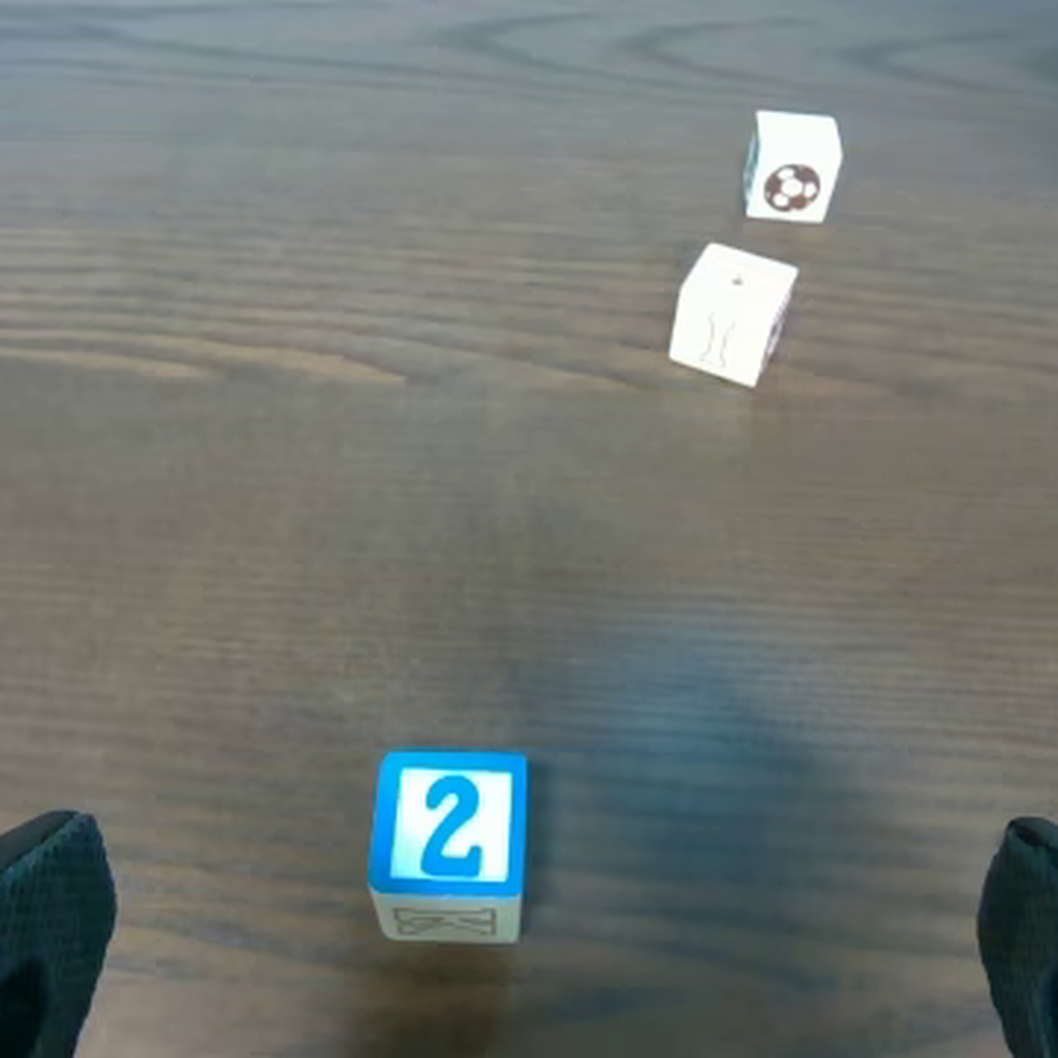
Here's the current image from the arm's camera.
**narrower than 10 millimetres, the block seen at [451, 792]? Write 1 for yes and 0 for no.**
0

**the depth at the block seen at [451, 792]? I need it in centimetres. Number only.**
19.0

